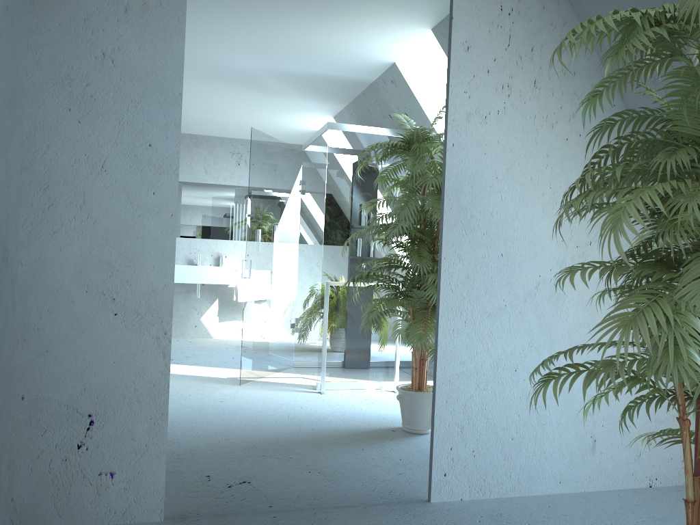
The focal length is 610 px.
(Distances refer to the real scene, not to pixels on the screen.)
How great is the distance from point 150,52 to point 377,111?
3.00 ft

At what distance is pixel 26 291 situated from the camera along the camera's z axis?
7.12 feet

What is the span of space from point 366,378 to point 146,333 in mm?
899

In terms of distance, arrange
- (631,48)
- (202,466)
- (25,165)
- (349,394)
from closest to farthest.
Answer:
(631,48) → (25,165) → (202,466) → (349,394)

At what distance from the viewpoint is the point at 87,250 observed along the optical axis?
2222mm

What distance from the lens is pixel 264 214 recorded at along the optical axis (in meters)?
2.41

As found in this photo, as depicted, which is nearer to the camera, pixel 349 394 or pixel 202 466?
pixel 202 466

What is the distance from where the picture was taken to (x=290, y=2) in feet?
7.97

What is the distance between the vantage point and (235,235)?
7.81 ft

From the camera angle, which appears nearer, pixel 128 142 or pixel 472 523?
pixel 128 142

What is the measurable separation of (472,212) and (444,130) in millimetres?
377

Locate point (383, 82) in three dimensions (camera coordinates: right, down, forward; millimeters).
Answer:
(139, -754, 2539)

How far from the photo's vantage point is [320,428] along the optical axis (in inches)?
97.8

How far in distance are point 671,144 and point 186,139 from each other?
168 cm

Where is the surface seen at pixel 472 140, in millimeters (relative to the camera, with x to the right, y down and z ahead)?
(530, -530, 2635)

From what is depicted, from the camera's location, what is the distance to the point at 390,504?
8.42ft

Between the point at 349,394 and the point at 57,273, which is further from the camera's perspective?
the point at 349,394

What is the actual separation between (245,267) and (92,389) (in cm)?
72

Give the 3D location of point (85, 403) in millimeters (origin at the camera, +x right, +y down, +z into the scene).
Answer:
(-973, 518, 2226)

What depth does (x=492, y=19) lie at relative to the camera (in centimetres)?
266

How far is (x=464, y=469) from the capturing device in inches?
104

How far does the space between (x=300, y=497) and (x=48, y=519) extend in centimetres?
93

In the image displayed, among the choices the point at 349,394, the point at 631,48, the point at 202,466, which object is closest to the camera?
the point at 631,48
